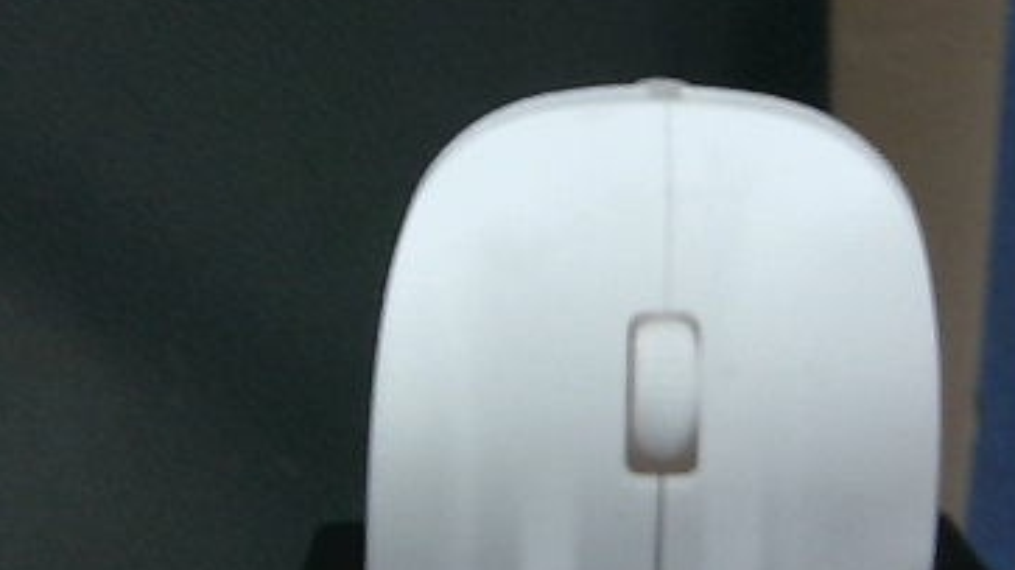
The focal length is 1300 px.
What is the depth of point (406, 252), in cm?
12.9
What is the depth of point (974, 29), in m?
0.190
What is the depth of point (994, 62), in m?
0.190
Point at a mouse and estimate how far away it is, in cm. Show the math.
Position in the image: (655, 428)
Opposite edges: (370, 431), (938, 431)
Size in pixels = 938 - 370 = 568 px
True size: about 5.7 cm
Distance from the camera = focal length * true size / size in pixels = 1300 * 5.7 / 568 = 13.0 cm
